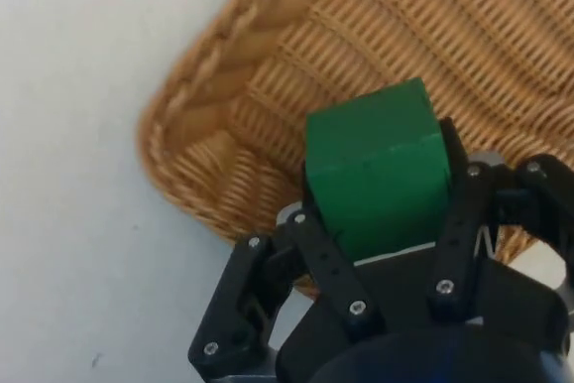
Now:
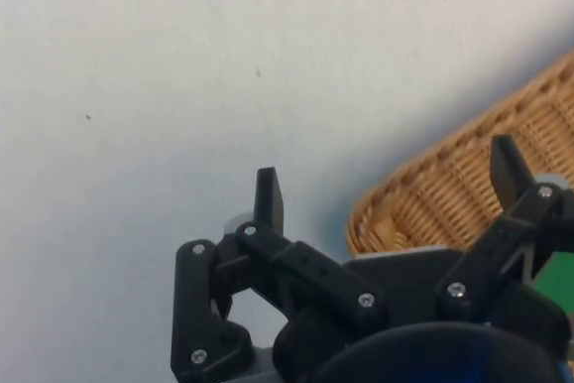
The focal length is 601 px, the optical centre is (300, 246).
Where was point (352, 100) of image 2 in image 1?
out of view
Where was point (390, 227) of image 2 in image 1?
[227, 143]
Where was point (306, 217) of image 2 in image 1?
[137, 153]
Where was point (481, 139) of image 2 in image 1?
out of view
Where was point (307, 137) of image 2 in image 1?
[97, 51]
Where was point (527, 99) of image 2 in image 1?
out of view
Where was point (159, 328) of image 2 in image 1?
[24, 313]
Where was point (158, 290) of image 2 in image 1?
[4, 270]
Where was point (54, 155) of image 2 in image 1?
out of view
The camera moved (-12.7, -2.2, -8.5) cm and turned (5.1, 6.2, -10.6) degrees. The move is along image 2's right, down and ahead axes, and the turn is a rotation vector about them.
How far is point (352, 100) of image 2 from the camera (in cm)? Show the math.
Match in image 1: out of view, so can't triangulate
Estimated depth ≈ 39.0 cm
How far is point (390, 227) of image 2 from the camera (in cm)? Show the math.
Match in image 1: (227, 143)
Lens distortion: small
Corrected for the turn = (227, 143) rotated by (-5.1, -6.2, 10.6) degrees = (177, 178)
Disparity in x = 177 - 390 = -213 px
Pixels from centre = 177 - 300 = -123 px
Depth = (focal length · move right - pixels from centre · move ahead) / disparity = (601 · (-12.7) - (-123) · (-8.5)) / (-213) = (-7632.7 - 1045.5) / (-213) = -8678.2 / (-213) = 40.7 cm
